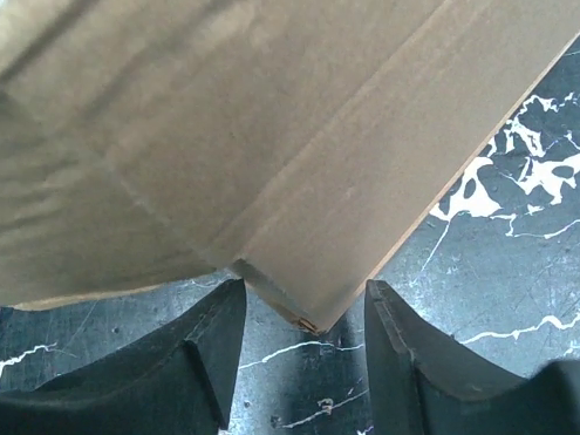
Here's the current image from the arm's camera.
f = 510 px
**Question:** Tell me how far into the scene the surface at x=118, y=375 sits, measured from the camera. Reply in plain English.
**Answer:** The estimated depth of the surface at x=118, y=375 from the camera is 7.8 cm.

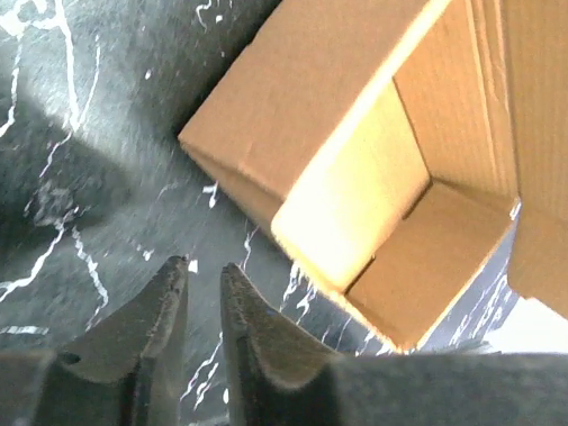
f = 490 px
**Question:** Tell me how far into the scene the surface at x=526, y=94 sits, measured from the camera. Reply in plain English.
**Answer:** The estimated depth of the surface at x=526, y=94 from the camera is 19.7 cm.

